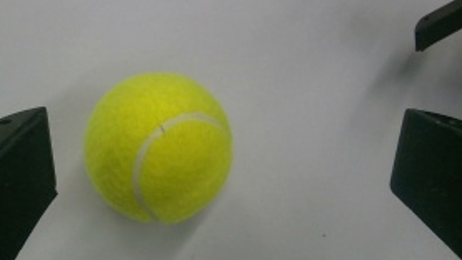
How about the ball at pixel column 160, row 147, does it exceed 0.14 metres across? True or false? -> False.
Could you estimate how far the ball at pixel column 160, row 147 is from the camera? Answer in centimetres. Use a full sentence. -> Looking through the camera, the ball at pixel column 160, row 147 is about 13.3 centimetres away.
